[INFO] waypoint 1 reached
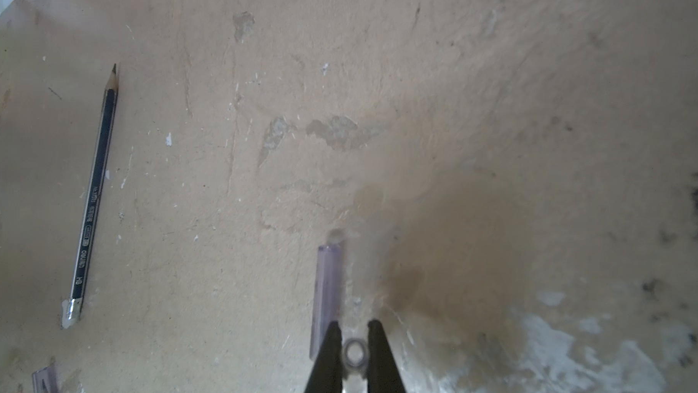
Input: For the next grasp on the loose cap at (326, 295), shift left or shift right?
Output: left
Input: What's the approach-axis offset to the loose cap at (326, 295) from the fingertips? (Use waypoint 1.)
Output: 26mm
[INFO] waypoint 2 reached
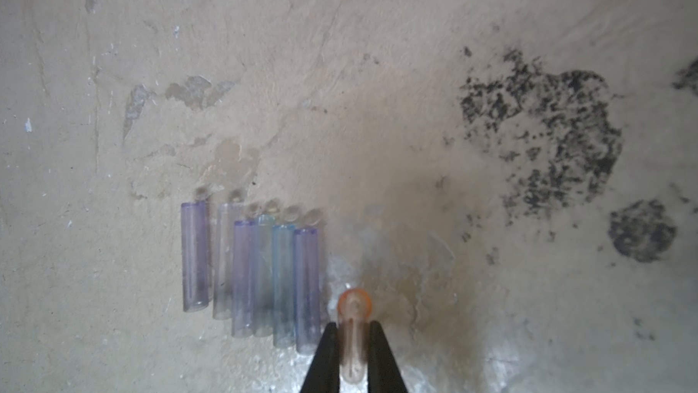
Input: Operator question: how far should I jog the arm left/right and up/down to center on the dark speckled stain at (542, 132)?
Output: 68mm to the right, 64mm up
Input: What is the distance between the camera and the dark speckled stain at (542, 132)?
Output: 93mm
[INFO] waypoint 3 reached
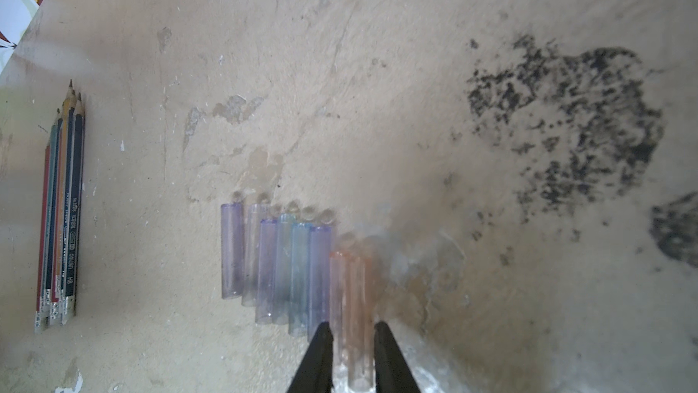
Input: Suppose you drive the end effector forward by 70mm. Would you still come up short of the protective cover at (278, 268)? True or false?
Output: false
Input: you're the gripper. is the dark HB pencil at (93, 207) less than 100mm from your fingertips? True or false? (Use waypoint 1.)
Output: false
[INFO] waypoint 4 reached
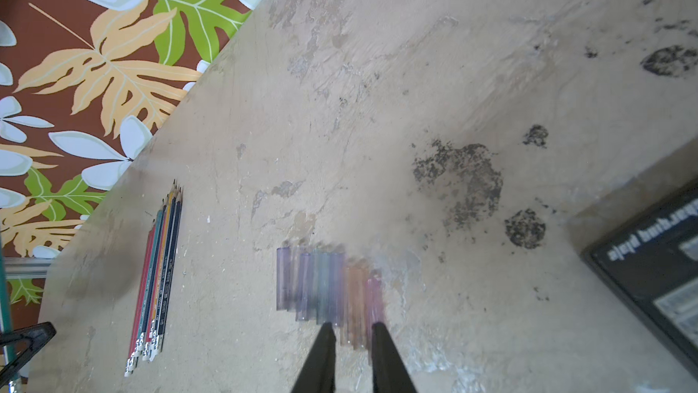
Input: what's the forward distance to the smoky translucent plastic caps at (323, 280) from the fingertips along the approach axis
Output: 83mm
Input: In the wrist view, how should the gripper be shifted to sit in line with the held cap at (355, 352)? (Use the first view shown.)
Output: 2mm to the right, 25mm down
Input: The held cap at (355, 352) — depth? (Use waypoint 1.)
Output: 116mm
